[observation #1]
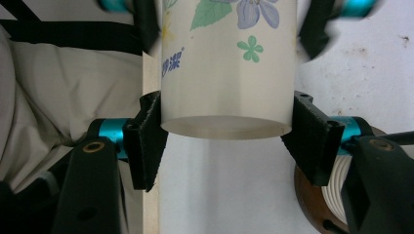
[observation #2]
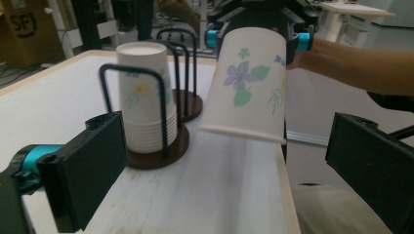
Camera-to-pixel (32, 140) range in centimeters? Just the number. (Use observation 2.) 30
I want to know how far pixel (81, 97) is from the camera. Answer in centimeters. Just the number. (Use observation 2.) 41
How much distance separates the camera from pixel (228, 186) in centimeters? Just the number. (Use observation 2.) 25
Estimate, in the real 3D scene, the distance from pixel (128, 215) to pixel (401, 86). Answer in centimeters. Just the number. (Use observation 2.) 44
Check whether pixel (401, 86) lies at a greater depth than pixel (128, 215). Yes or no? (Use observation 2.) yes
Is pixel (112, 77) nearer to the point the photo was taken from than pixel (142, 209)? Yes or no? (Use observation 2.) no
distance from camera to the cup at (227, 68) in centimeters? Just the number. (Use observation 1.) 6
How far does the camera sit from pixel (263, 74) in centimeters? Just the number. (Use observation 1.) 7
